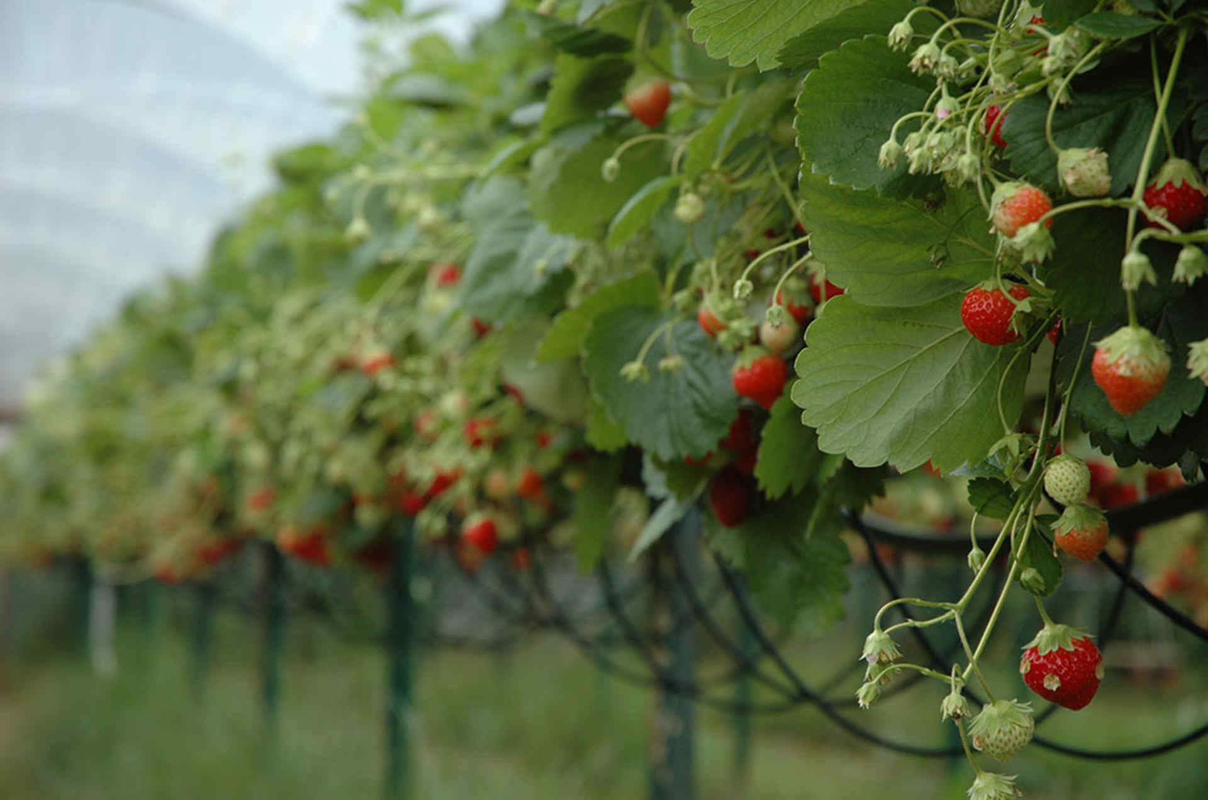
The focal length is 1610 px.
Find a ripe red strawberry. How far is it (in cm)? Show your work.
Position in the image: (1130, 367)
Edge pixels: (1126, 416), (1133, 328)
Size in the image = sqrt((1133 - 1126)^2 + (416 - 328)^2) = 88 px
Physical size ≈ 3.0 cm
Depth = focal length * physical size / size in the image = 1610 * 3.0 / 88 = 54.9 cm
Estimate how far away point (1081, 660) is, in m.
0.611
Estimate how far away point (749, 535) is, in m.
0.935
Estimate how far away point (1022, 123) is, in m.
0.594
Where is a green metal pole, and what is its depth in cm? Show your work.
Position in the image: (273, 637)
Edge pixels: (271, 741), (273, 545)
Size in the image = sqrt((273 - 271)^2 + (741 - 545)^2) = 196 px
Physical size ≈ 50.7 cm
Depth = focal length * physical size / size in the image = 1610 * 50.7 / 196 = 416.5 cm
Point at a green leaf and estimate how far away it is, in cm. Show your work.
Position in the image: (904, 386)
Edge pixels: (798, 369), (1020, 403)
Size in the image = sqrt((1020 - 798)^2 + (403 - 369)^2) = 225 px
Physical size ≈ 9.5 cm
Depth = focal length * physical size / size in the image = 1610 * 9.5 / 225 = 68.0 cm
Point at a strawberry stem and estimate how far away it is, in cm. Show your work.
Position in the image: (1149, 155)
Edge pixels: (1130, 324), (1180, 27)
Size in the image = sqrt((1180 - 1130)^2 + (324 - 27)^2) = 301 px
Physical size ≈ 10.1 cm
Depth = focal length * physical size / size in the image = 1610 * 10.1 / 301 = 54.0 cm
